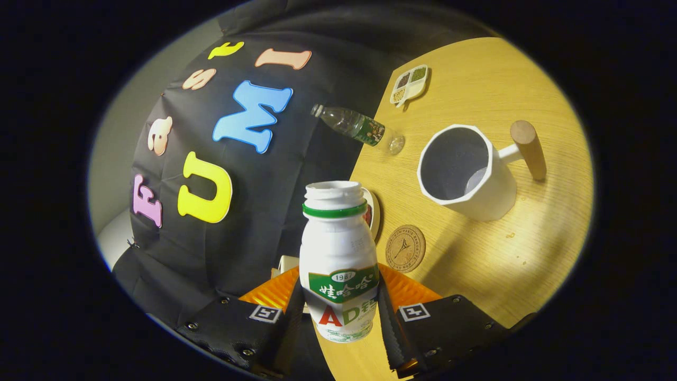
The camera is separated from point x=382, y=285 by 10.7 centimetres.
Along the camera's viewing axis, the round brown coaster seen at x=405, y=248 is 26.9 centimetres out.
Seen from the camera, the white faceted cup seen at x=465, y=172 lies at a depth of 16.8 centimetres.
